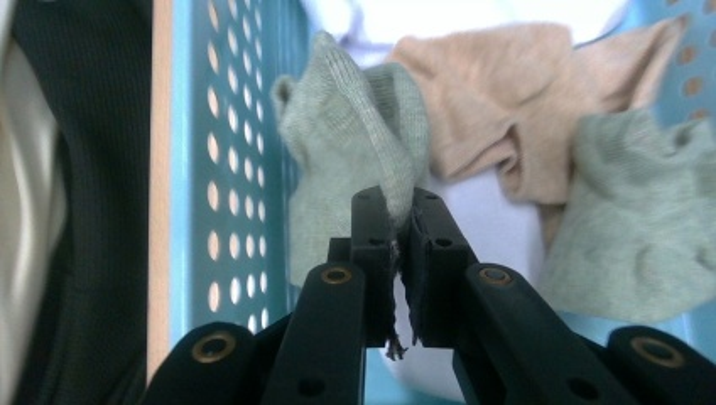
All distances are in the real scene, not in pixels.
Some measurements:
What's the spatial distance between the spot at column 355, row 56 and the spot at column 527, row 93?
Answer:
8.1 centimeters
Check: the spot at column 490, row 68 nearer than 30 centimeters to camera?
Answer:
yes
what depth is the spot at column 355, row 56 at
Answer:
17.8 centimeters
Distance of the spot at column 607, row 238 from the lens?
Answer:
14.1 centimeters
Find the real distance, not the image one, between the spot at column 591, row 286 and the spot at column 532, row 326.
Answer:
10.8 centimeters
Of the two, the spot at column 591, row 286 and the spot at column 532, row 326, which is closest to the camera?
Answer:
the spot at column 532, row 326
